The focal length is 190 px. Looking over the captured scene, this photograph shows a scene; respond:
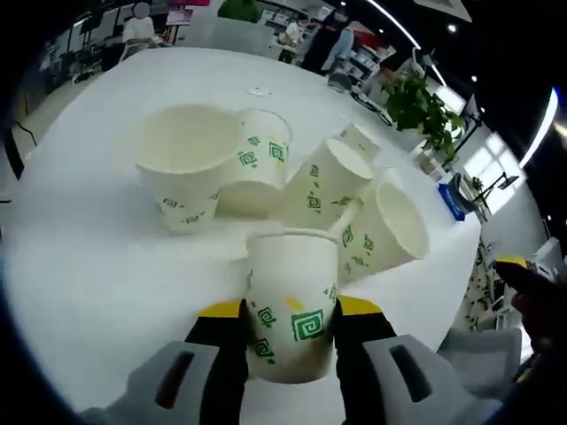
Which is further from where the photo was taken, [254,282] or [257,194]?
[257,194]

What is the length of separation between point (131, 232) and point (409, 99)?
2.653ft

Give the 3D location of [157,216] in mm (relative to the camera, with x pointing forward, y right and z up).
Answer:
(140, -118, -4)

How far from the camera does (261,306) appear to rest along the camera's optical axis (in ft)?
0.290

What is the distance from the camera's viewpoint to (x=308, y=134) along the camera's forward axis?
0.325 meters

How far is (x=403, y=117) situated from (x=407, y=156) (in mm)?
154

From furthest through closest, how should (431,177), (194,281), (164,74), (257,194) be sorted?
1. (431,177)
2. (164,74)
3. (257,194)
4. (194,281)

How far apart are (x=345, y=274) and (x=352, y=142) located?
158 millimetres

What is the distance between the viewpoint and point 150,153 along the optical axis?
83 millimetres

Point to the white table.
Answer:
[97, 274]

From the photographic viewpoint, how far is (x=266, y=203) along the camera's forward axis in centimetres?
16.5

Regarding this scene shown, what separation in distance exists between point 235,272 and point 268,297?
6.6 cm

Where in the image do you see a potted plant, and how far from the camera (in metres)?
(416,103), 0.454 metres

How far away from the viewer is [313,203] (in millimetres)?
164

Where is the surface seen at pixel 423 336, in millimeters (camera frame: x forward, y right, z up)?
(168, 194, -177)

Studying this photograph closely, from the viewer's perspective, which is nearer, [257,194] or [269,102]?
[257,194]

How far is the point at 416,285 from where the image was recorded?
21.7cm

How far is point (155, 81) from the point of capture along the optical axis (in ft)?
0.873

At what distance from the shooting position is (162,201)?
3.93 inches
